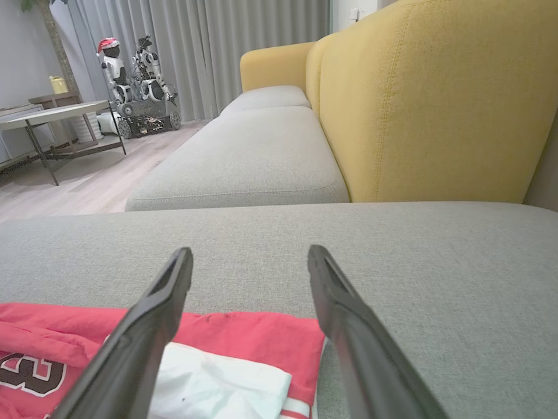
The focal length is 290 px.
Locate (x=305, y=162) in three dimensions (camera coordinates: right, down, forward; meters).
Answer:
(0.064, -0.117, 0.745)

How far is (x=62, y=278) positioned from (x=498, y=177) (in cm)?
72.4

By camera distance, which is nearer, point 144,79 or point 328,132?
point 328,132

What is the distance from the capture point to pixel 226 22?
131.81 inches

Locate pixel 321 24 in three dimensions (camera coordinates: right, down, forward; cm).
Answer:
(45.2, -203.2, 335.8)

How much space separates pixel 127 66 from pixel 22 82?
1.239m

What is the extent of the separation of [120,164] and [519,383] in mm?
2496

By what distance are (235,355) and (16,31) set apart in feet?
12.678

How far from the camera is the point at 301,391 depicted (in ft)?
0.623

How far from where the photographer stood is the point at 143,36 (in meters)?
3.400

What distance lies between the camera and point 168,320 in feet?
0.254

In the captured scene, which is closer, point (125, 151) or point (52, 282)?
point (52, 282)

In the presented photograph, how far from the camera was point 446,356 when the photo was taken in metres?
0.227

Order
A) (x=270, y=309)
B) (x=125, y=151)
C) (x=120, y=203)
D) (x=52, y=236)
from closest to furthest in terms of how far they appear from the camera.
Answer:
(x=270, y=309) → (x=52, y=236) → (x=120, y=203) → (x=125, y=151)

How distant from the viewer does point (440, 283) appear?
0.297m

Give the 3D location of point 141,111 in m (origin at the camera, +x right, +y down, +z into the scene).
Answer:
(-1.566, -1.119, 3.185)

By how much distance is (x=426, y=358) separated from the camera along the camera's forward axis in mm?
225

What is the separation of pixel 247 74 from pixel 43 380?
2.995 metres

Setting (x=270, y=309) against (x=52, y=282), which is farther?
(x=52, y=282)

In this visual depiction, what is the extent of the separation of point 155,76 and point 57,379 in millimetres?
3599

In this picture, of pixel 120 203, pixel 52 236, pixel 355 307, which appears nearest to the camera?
pixel 355 307

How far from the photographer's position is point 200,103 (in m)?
3.724

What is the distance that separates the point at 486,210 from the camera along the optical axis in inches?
17.82
